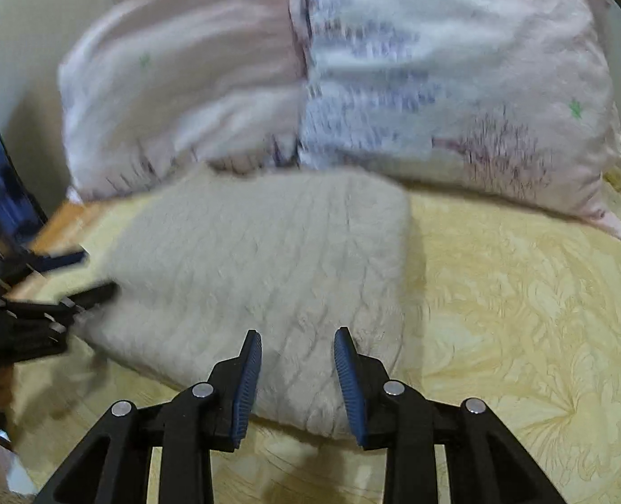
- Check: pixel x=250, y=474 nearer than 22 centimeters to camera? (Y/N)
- Y.
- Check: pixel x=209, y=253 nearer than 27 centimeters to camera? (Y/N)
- Y.
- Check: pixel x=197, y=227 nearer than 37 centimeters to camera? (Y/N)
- Y.
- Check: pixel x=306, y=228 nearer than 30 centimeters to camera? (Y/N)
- Y.
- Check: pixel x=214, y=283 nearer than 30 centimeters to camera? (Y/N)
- Y.
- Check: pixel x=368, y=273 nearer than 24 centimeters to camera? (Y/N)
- Y.
